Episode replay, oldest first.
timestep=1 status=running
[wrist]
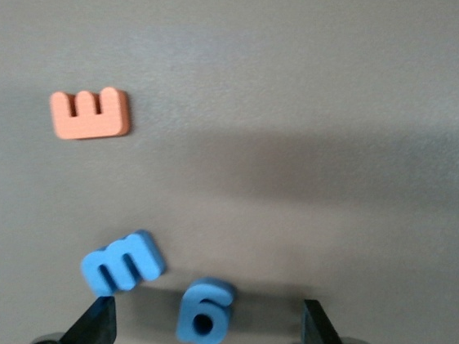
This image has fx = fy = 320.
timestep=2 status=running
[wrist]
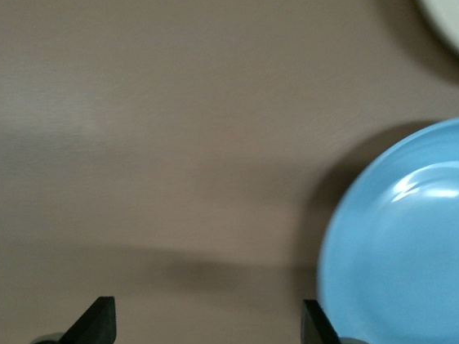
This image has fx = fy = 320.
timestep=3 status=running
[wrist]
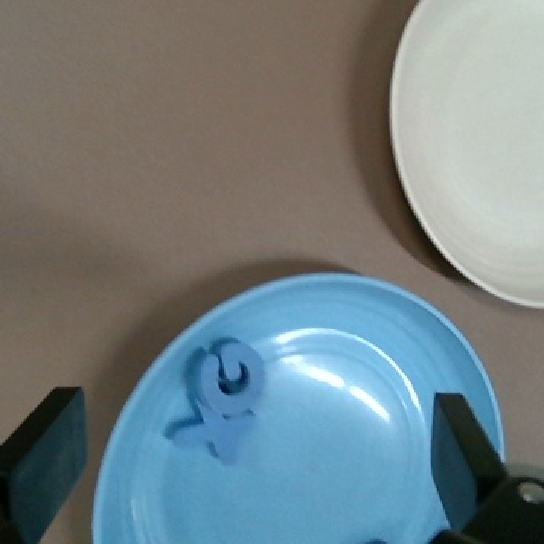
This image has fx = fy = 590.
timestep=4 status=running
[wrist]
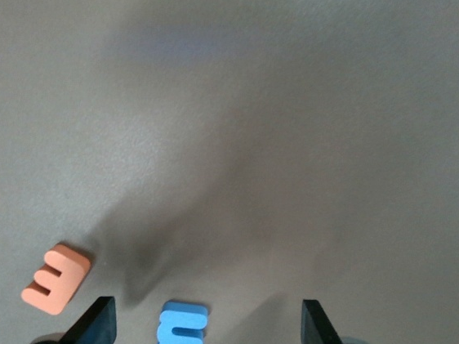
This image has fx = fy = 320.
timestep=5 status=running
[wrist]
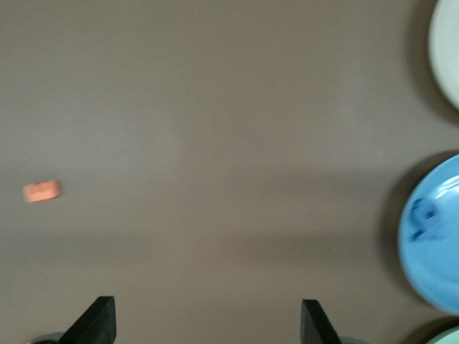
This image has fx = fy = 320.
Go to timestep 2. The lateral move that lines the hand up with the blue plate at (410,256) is 14 centimeters to the right.
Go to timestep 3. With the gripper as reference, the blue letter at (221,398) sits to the left.
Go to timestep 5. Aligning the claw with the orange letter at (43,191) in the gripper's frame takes 21 centimeters to the left and 5 centimeters up.
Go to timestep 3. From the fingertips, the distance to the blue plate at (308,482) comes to 15 centimeters.
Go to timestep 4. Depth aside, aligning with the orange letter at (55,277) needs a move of 7 centimeters to the left and 2 centimeters up.
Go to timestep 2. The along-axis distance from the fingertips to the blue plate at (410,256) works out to 6 centimeters.
